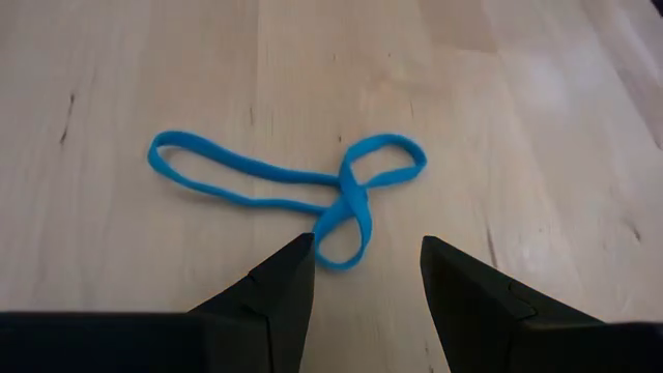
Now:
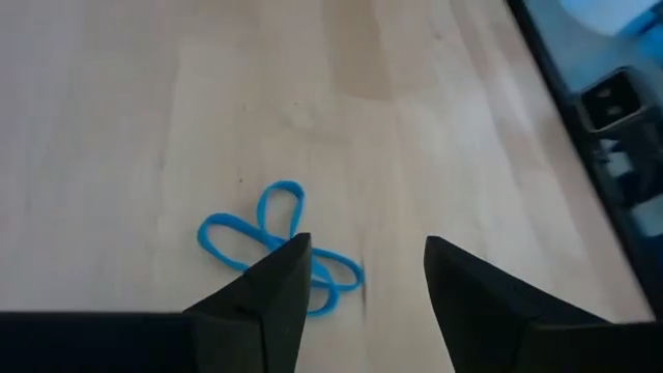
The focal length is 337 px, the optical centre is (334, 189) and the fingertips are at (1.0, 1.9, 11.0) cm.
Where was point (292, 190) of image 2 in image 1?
[402, 145]
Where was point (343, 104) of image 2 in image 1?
[442, 55]
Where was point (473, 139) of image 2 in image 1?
[596, 92]
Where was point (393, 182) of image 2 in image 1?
[511, 140]
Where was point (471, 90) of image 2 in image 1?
[583, 37]
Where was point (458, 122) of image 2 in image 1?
[574, 73]
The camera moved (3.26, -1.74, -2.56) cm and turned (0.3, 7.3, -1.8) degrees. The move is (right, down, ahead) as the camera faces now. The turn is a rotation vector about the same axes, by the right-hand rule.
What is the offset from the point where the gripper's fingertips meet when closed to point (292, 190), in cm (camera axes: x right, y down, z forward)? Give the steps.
Match in image 1: (402, 145)
Lens distortion: small
Corrected for the turn = (402, 145) rotated by (-0.3, -7.3, 1.8) degrees = (359, 149)
Parallax in x = 359 − 292 = 67 px
Pixels from centre = 359 − 334 = 25 px
Depth = (focal length × move right − pixels from centre × move ahead) / parallax = (337 × 3.26 − 25 × (-2.56)) / 67 = (1098.62 − (-64)) / 67 = 1162.62 / 67 = 17.4 cm
Right of the camera = (x − centre x) × depth / focal length = (292 − 334) × 17.4 / 337 = -2.2 cm
Down from the camera = (y − centre y) × depth / focal length = (190 − 189) × 17.4 / 337 = 0.1 cm
From the fingertips = (right, down, depth) − fingertips = (-2.2, 0.1, 17.4) − (1.0, 1.9, 11.0) = (-3.2, -1.8, 6.4) cm
Between the fingers? no
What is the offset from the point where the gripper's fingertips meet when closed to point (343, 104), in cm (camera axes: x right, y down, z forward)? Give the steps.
Match in image 1: (442, 55)
Lens distortion: small
Corrected for the turn = (442, 55) rotated by (-0.3, -7.3, 1.8) degrees = (400, 64)
Parallax in x = 400 − 343 = 57 px
Pixels from centre = 400 − 334 = 66 px
Depth = (focal length × move right − pixels from centre × move ahead) / parallax = (337 × 3.26 − 66 × (-2.56)) / 57 = (1098.62 − (-168.96)) / 57 = 1267.58 / 57 = 22.2 cm
Right of the camera = (x − centre x) × depth / focal length = (343 − 334) × 22.2 / 337 = 0.6 cm
Down from the camera = (y − centre y) × depth / focal length = (104 − 189) × 22.2 / 337 = -5.6 cm
From the fingertips = (right, down, depth) − fingertips = (0.6, -5.6, 22.2) − (1.0, 1.9, 11.0) = (-0.4, -7.5, 11.2) cm
Between the fingers? no
